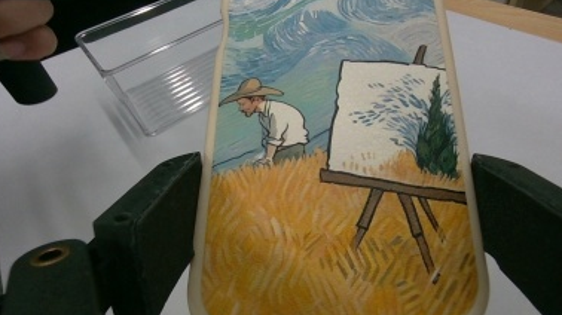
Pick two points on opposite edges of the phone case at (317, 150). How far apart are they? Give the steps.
Physical size ≈ 7.1 cm
Endpoints: (205, 150), (466, 150)
Apparent size = 466 − 205 = 261 px
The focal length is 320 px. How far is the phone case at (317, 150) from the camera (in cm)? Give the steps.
Distance = focal length × physical size ÷ apparent size = 320 × 7.1 ÷ 261 = 8.7 cm
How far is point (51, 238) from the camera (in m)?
0.240
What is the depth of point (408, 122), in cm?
8.8
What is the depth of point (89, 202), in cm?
25.8
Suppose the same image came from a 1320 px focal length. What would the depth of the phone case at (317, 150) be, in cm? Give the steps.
Distance = focal length × physical size ÷ apparent size = 1320 × 7.1 ÷ 261 = 35.9 cm
